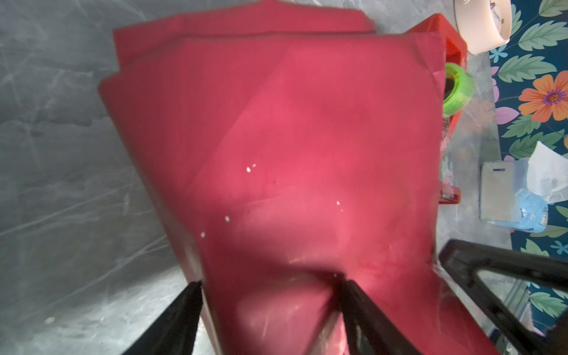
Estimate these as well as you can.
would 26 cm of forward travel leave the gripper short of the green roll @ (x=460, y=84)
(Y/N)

N

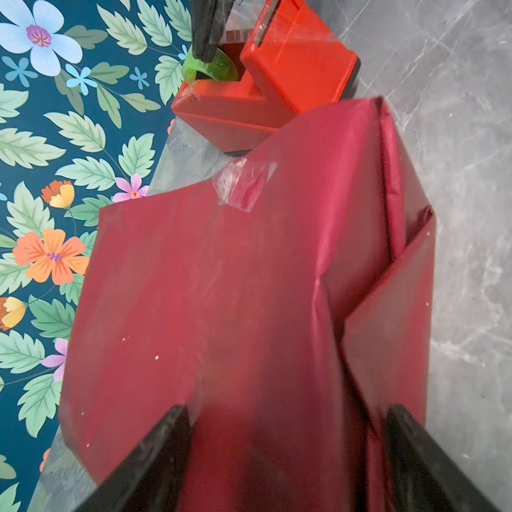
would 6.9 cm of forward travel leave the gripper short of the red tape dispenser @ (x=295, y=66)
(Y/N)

Y

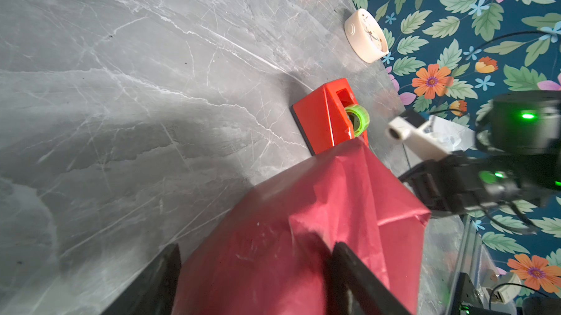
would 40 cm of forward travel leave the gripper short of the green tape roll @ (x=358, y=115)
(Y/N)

N

